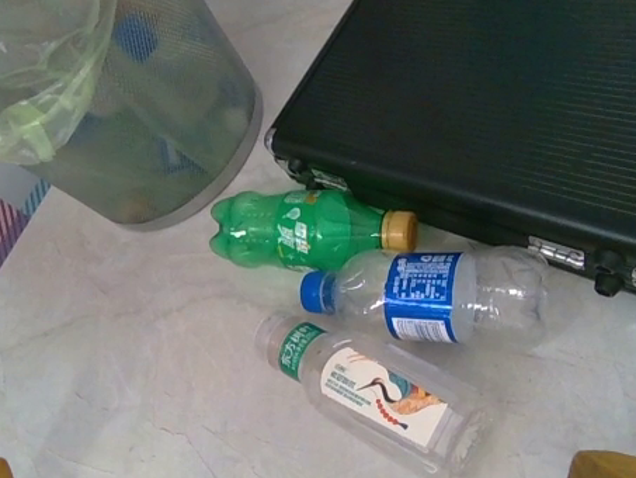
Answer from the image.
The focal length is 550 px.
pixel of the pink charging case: not visible
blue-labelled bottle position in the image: [434, 293]
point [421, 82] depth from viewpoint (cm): 40.1
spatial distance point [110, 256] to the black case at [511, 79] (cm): 40.2
